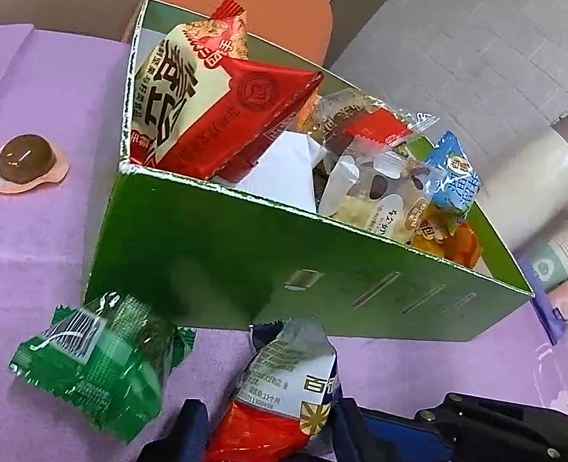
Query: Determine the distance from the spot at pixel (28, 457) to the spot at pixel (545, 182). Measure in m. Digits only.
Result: 0.642
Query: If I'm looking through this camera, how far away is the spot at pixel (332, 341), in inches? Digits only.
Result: 7.2
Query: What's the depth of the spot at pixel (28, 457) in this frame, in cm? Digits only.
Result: 7.6
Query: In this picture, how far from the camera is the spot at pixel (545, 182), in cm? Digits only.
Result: 47.9
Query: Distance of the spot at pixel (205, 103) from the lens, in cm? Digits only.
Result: 9.7
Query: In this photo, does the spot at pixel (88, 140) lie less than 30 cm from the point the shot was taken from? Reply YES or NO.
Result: YES
